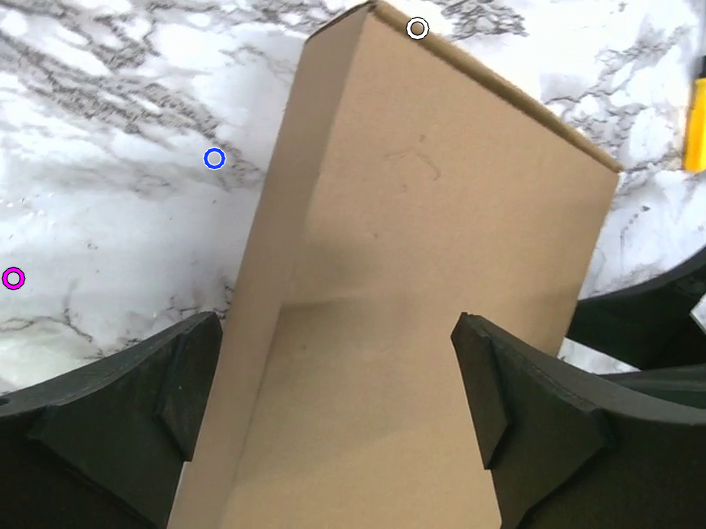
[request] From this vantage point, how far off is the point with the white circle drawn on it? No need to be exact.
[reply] 160 millimeters
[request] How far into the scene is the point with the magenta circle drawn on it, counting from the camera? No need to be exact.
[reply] 166 millimeters
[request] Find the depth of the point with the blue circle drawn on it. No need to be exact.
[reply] 194 millimeters
